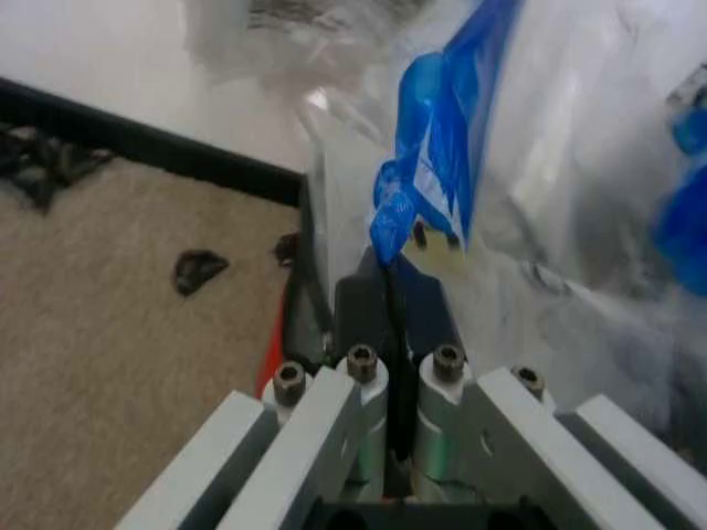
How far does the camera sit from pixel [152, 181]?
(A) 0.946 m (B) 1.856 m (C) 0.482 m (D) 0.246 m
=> (C) 0.482 m
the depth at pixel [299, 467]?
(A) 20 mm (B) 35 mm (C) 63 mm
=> (C) 63 mm
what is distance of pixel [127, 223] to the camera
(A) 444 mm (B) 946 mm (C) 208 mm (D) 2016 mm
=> (A) 444 mm
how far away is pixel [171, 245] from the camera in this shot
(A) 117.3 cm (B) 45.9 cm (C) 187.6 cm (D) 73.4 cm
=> (B) 45.9 cm
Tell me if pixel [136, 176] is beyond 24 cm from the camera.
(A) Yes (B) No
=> (A) Yes
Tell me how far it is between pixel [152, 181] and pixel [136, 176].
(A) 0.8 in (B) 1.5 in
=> (A) 0.8 in
